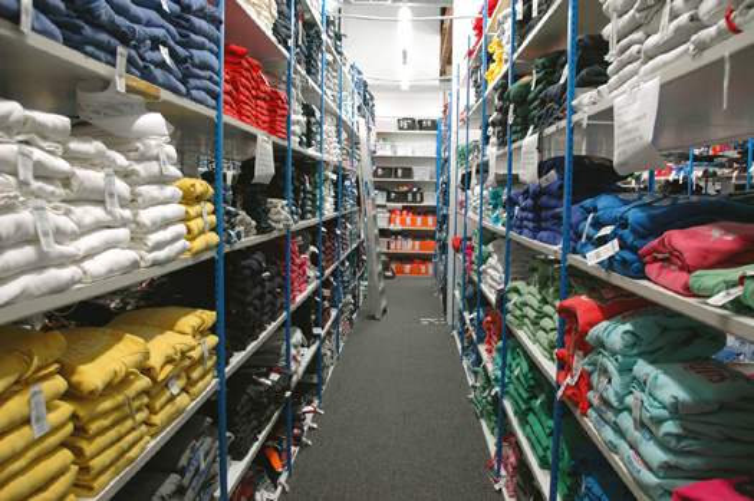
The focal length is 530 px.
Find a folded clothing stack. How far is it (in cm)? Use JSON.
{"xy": [104, 402], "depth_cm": 119.7}
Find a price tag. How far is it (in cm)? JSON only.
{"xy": [39, 412], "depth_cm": 102.3}
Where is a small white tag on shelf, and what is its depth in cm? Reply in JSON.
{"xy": [42, 224], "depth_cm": 100.8}
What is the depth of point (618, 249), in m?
1.320
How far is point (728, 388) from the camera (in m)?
1.111
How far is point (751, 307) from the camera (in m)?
0.898
